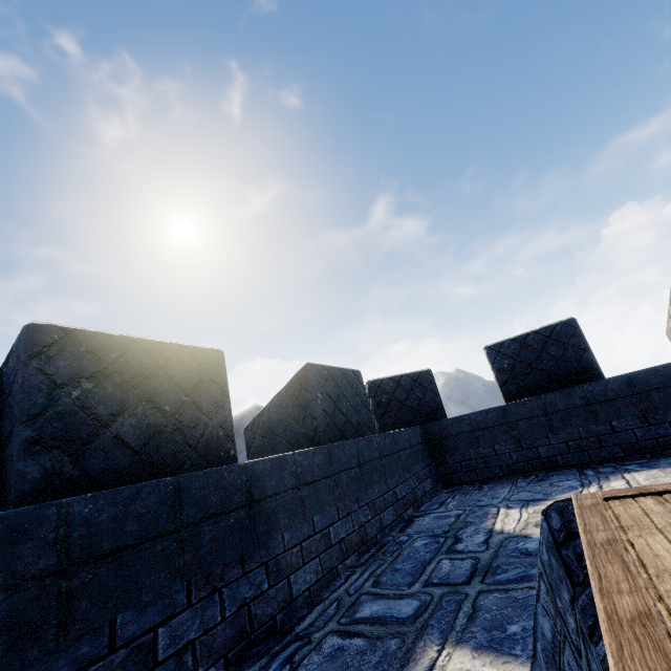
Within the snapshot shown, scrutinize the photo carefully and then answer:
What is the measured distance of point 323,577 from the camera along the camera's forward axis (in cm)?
258

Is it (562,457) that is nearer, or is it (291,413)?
(291,413)

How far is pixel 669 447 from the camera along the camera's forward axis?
409 cm

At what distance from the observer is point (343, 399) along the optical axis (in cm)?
434

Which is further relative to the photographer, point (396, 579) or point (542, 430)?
point (542, 430)

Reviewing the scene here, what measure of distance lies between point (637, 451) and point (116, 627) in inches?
217

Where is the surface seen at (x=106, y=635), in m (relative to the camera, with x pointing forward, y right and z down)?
(1.44, -0.98, 1.29)

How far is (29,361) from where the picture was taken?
1.79 meters

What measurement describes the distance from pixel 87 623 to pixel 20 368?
1.26m

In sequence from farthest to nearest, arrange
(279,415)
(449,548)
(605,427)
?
(605,427) > (279,415) > (449,548)

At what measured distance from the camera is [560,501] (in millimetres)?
3324

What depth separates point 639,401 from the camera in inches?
169

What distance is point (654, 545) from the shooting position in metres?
2.00

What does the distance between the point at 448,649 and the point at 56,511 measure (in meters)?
1.84

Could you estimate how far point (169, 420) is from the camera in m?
2.30

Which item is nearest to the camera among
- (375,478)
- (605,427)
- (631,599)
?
(631,599)

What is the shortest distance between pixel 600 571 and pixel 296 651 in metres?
1.68

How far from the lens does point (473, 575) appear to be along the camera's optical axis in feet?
7.18

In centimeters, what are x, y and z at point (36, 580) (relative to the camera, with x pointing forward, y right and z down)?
(132, -118, 96)

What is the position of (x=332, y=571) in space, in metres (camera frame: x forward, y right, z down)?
(2.69, -0.02, 1.89)

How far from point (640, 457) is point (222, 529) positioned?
16.5ft

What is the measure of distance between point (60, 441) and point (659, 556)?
131 inches
